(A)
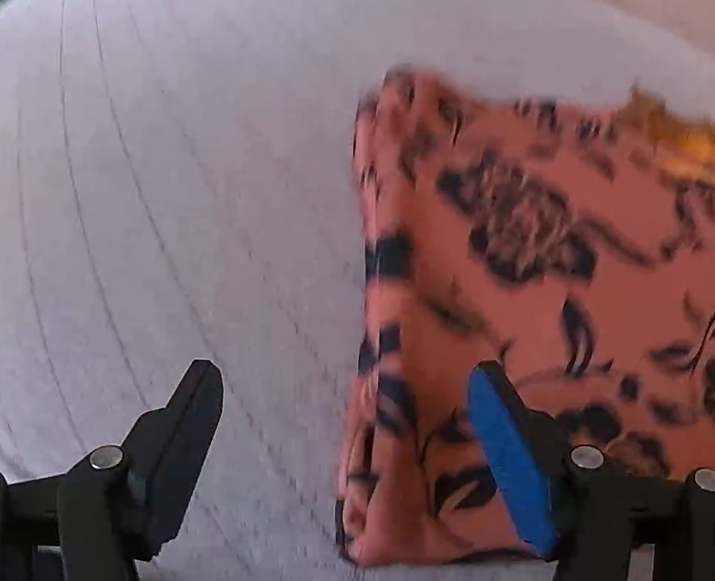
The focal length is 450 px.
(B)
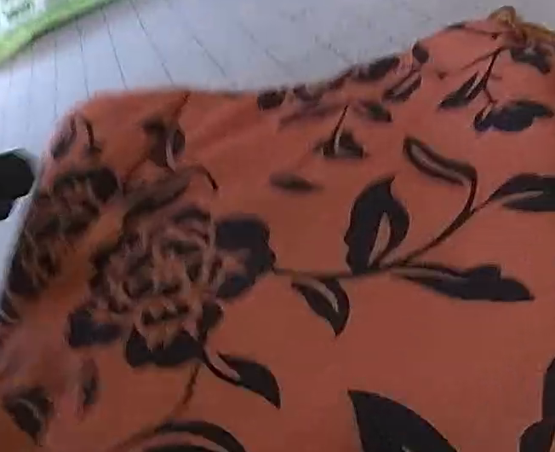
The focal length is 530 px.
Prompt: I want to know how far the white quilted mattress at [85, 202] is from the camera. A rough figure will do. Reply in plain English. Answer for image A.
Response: From the look of it, the white quilted mattress at [85, 202] is 21 cm from the camera.

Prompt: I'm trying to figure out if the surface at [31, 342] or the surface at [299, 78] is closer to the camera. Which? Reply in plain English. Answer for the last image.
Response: Between the surface at [31, 342] and the surface at [299, 78], the lens is nearest to the surface at [31, 342].

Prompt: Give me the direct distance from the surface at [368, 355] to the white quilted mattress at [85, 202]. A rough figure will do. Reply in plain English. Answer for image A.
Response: The straight-line distance between the surface at [368, 355] and the white quilted mattress at [85, 202] is 17 cm.

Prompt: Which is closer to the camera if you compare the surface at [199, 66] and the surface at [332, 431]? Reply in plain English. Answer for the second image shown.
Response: Between the surface at [199, 66] and the surface at [332, 431], the one more in the foreground is the surface at [332, 431].

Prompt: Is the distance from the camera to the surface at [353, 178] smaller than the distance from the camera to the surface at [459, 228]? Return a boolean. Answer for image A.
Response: False

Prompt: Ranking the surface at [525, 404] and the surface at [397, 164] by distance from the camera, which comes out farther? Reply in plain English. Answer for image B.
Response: Of the surface at [525, 404] and the surface at [397, 164], the camera is farther from the surface at [397, 164].

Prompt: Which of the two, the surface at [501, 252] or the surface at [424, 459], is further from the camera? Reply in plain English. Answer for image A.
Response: Between the surface at [501, 252] and the surface at [424, 459], the more distant from the lens is the surface at [501, 252].

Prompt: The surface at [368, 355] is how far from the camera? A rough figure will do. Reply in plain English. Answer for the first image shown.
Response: The surface at [368, 355] lies at roughly 17 cm from the camera.

